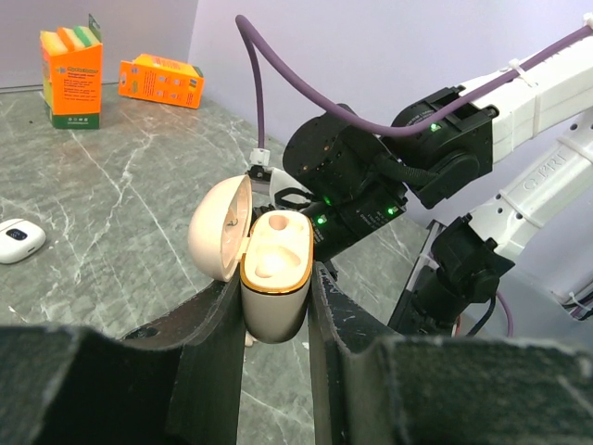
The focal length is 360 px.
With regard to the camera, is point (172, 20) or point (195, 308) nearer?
point (195, 308)

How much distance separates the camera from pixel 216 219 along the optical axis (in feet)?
0.356

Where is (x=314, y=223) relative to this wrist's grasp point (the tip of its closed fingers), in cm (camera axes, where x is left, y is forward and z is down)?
(-2.4, 19.2, -1.9)

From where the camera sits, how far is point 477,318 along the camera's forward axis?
1.845 ft

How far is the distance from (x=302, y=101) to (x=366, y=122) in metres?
0.579

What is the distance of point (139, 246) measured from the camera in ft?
1.459

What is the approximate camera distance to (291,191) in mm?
378

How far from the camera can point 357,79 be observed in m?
0.732

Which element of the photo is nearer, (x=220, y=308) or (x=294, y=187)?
(x=220, y=308)

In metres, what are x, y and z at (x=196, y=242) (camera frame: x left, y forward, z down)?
(0.029, 0.107, 0.005)

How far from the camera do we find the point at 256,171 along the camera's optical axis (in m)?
0.406

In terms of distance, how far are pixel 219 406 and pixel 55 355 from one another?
0.058 m

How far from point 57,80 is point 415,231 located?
65.5cm

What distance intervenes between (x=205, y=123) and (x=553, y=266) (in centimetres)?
75.4

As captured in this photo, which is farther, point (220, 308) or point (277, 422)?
point (277, 422)

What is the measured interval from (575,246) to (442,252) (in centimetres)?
38.6

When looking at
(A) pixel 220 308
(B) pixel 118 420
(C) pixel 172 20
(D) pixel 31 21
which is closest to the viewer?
(B) pixel 118 420

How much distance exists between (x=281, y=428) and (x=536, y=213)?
35.1 cm

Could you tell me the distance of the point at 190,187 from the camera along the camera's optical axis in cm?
57.2

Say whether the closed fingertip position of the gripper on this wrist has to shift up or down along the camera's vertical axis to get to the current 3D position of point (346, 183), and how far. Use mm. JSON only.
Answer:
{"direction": "up", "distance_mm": 51}

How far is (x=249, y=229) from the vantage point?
0.454 ft

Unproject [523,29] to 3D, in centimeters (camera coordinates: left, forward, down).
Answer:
(-36.6, 57.6, -31.4)

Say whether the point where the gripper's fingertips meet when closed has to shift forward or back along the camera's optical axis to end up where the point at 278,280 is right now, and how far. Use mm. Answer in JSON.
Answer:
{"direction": "back", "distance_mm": 39}

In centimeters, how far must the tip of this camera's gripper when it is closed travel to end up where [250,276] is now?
3.9

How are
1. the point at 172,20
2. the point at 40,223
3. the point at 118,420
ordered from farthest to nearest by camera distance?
the point at 172,20
the point at 40,223
the point at 118,420

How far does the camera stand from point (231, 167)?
0.663m

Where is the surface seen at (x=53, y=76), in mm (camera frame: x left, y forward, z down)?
(353, 523, -216)
